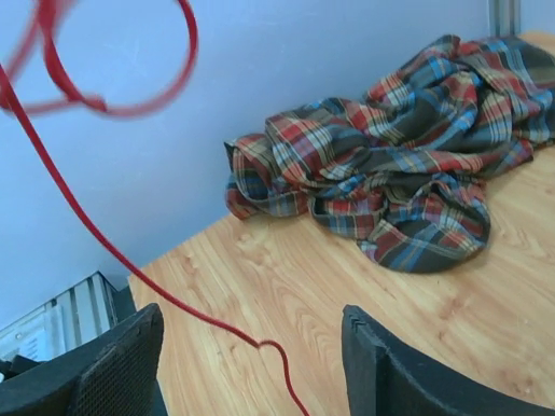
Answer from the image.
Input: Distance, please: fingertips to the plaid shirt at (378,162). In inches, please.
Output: Roughly 15.0 inches
